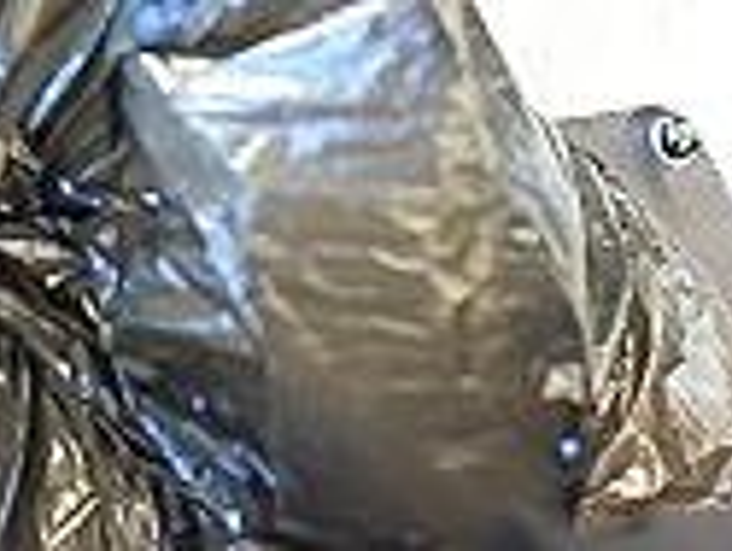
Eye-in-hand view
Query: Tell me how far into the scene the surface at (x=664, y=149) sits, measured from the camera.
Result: Its depth is about 543 mm.
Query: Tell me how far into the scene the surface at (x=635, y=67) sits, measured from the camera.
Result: Its depth is about 941 mm.
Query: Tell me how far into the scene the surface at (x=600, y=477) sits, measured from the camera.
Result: Its depth is about 130 mm.
